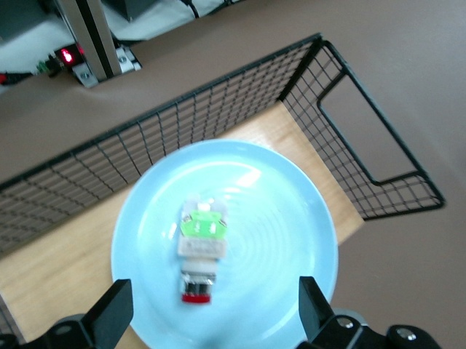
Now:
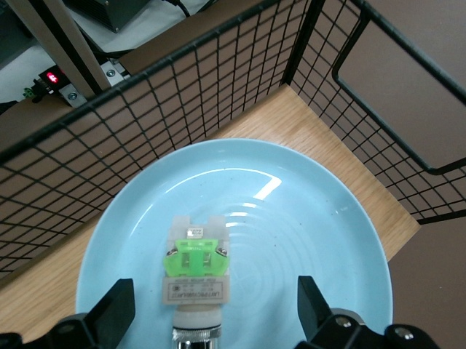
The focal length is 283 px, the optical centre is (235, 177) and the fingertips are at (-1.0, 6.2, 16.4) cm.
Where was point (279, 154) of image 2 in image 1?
[270, 157]
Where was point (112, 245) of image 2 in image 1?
[138, 211]
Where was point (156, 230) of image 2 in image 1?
[171, 203]
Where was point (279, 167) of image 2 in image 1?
[268, 166]
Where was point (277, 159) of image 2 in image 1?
[267, 160]
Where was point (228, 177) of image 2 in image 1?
[229, 169]
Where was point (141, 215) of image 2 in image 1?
[161, 191]
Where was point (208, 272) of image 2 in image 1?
[212, 236]
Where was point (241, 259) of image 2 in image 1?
[233, 231]
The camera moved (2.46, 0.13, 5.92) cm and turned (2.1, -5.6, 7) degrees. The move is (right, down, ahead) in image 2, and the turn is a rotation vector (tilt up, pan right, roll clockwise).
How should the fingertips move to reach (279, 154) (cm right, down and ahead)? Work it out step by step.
In image 1: (270, 157)
Lens distortion: small
With the camera's turn undone = (270, 157) rotated by (-2.1, 5.6, -7) degrees = (296, 161)
Parallax in x = 296 − 279 = 17 px
Pixels from centre = 296 − 235 = 61 px
Depth = (focal length × move right − pixels from centre × move ahead) ÷ parallax = (283 × 2.46 − 61 × 5.92) ÷ 17 = (696.18 − 361.12) ÷ 17 = 335.06 ÷ 17 = 19.7 cm
Right of the camera = (x − centre x) × depth ÷ focal length = (279 − 235) × 19.7 ÷ 283 = 3.1 cm
Down from the camera = (y − centre y) × depth ÷ focal length = (154 − 177) × 19.7 ÷ 283 = -1.6 cm
Offset = (right, down, depth) − fingertips = (3.1, -1.6, 19.7) − (-1.0, 6.2, 16.4) = (4.1, -7.8, 3.3) cm
Between the fingers? no
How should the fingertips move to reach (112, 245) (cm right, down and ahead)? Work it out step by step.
In image 1: (138, 211)
Lens distortion: small
With the camera's turn undone = (138, 211) rotated by (-2.1, 5.6, -7) degrees = (173, 230)
Parallax in x = 173 − 112 = 61 px
Pixels from centre = 173 − 235 = -62 px
Depth = (focal length × move right − pixels from centre × move ahead) ÷ parallax = (283 × 2.46 − (-62) × 5.92) ÷ 61 = (696.18 − (-367.04)) ÷ 61 = 1063.22 ÷ 61 = 17.4 cm
Right of the camera = (x − centre x) × depth ÷ focal length = (112 − 235) × 17.4 ÷ 283 = -7.6 cm
Down from the camera = (y − centre y) × depth ÷ focal length = (245 − 177) × 17.4 ÷ 283 = 4.2 cm
Offset = (right, down, depth) − fingertips = (-7.6, 4.2, 17.4) − (-1.0, 6.2, 16.4) = (-6.6, -2.0, 1.0) cm
Between the fingers? no
